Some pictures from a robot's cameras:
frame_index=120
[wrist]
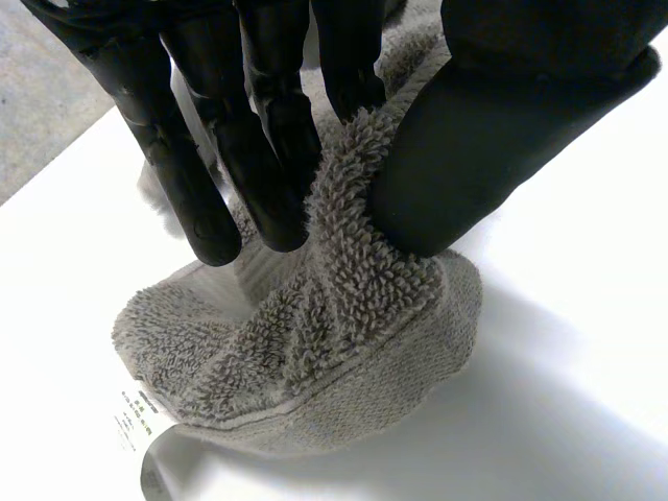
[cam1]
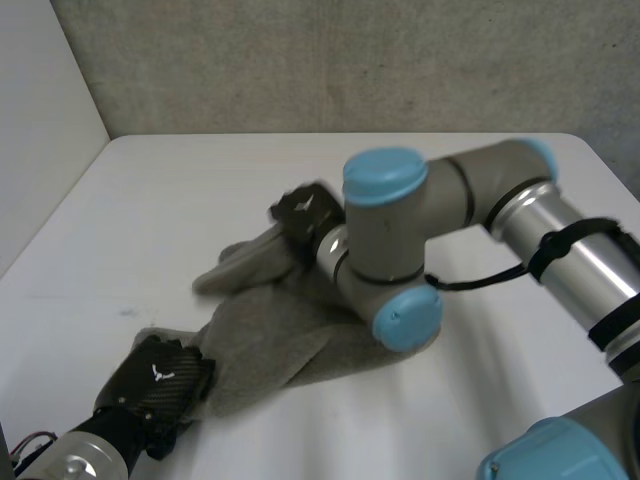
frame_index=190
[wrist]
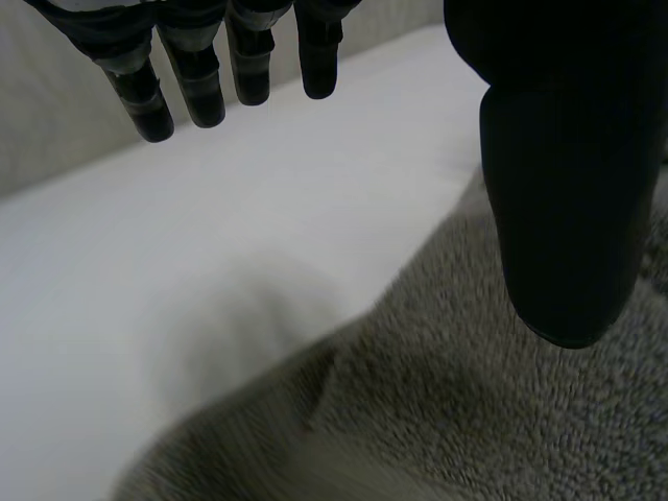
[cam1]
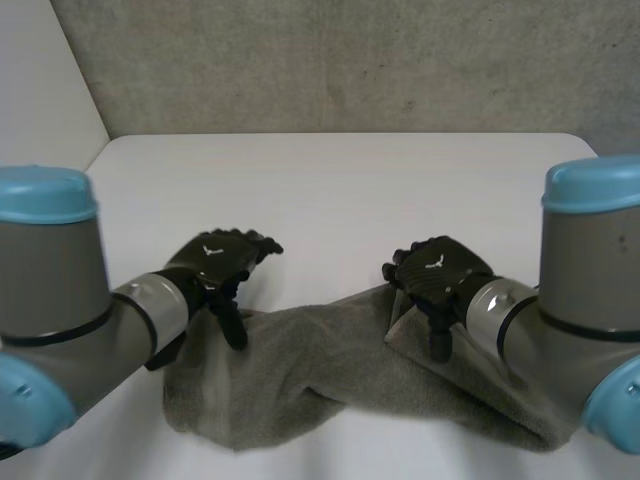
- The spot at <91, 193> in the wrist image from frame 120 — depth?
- 536 mm.
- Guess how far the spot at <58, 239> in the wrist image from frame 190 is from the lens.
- 466 mm.
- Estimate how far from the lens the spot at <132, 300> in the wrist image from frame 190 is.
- 377 mm.
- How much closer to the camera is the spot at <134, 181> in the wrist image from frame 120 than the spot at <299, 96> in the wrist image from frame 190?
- 191 mm.
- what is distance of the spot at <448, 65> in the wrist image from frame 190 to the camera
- 734 mm.
